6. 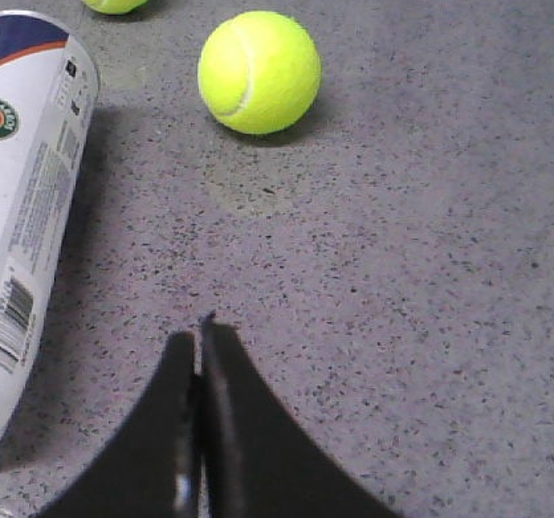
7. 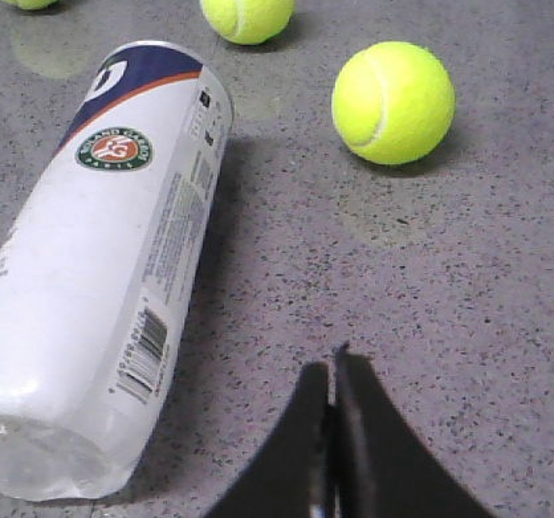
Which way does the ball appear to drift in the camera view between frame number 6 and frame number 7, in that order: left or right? right
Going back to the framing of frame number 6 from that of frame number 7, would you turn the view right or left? right
